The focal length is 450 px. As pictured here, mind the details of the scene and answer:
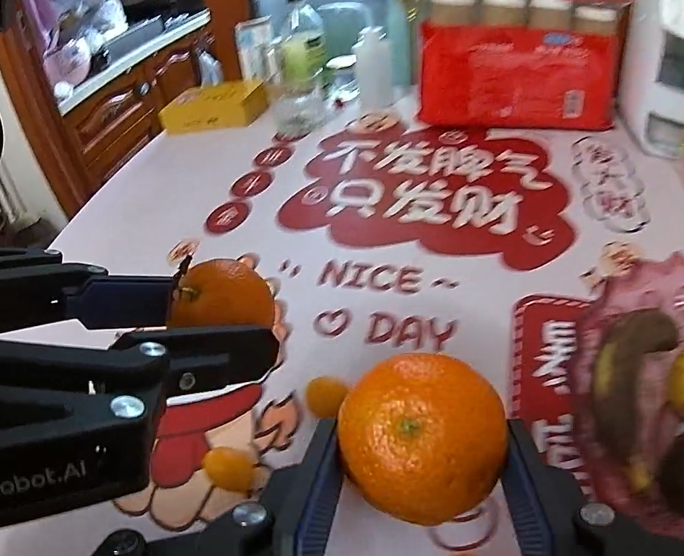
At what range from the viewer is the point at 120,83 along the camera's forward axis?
4.601 feet

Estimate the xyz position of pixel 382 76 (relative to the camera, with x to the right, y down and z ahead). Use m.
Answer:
(0.052, -0.316, 0.637)

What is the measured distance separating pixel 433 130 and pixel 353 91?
0.179m

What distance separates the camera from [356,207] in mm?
481

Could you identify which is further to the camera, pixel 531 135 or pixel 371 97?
pixel 371 97

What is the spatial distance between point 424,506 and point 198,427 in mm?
272

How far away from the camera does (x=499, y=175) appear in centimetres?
49.1

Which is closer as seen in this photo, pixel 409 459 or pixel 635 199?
pixel 409 459

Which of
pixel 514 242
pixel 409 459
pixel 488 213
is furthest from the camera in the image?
pixel 488 213

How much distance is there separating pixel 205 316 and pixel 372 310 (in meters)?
0.250

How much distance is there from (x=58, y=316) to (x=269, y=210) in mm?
387

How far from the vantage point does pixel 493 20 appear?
48.4 cm

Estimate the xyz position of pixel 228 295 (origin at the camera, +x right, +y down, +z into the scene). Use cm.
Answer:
(-3.6, 0.5, 13.7)

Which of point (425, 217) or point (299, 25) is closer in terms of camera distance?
point (425, 217)

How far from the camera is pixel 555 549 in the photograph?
0.203ft

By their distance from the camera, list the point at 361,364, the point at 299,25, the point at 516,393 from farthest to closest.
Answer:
the point at 299,25 → the point at 361,364 → the point at 516,393

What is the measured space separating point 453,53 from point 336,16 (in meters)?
0.244

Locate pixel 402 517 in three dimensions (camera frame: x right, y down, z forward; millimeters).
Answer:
(13, 58, 95)

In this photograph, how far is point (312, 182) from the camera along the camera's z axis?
533mm

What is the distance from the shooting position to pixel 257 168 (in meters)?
0.582

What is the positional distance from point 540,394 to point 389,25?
67.7 cm

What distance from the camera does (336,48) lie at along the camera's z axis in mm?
683

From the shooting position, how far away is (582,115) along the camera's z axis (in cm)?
53.5
